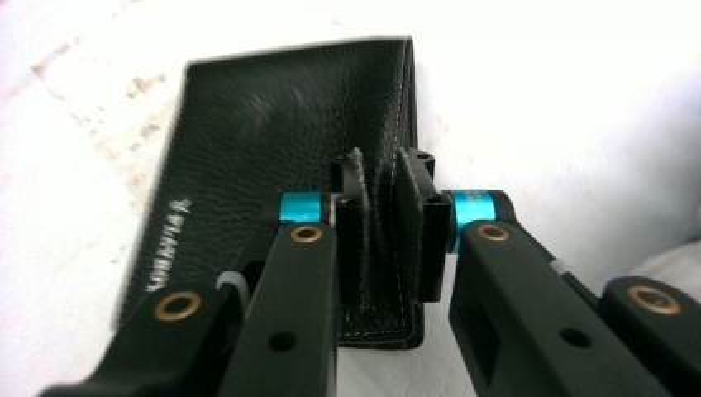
Point 271,73 is at a depth of 139 mm.
Seen from the camera, of point 424,181 and point 326,110 the further one is point 326,110.
The picture puts the wallet located at 273,156 at a depth of 122 mm.
